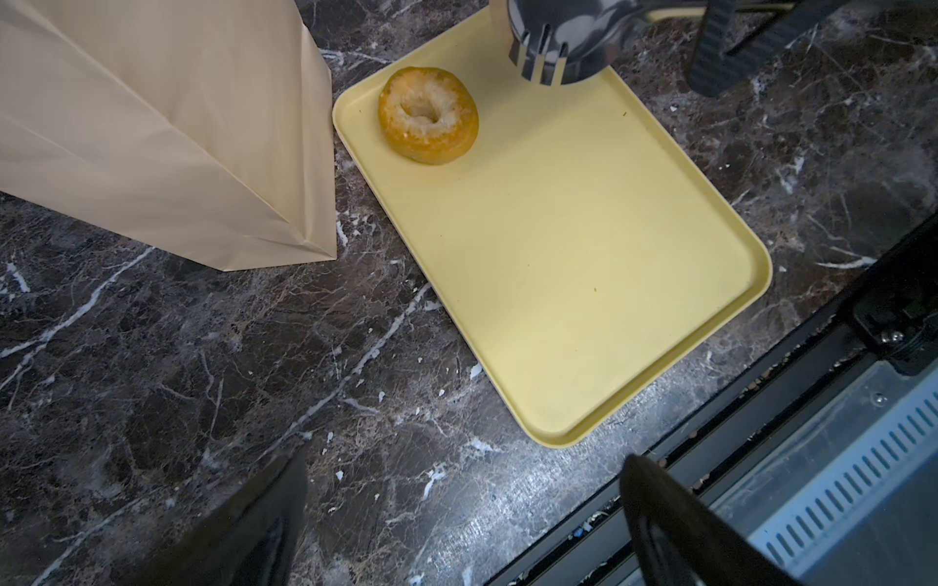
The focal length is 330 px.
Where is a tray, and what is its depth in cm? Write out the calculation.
Location: (587, 257)
Edge pixels: (414, 51), (667, 367)
Size in pixels = sqrt((667 - 414)**2 + (367 - 51)**2) = 405 px
True size ~ 39.2 cm
Depth = focal length * true size / size in pixels = 330 * 39.2 / 405 = 31.9 cm
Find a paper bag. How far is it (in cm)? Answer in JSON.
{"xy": [167, 102], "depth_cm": 14.5}
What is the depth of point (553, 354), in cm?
29.5
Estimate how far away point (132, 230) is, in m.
0.22
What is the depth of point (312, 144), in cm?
30.1
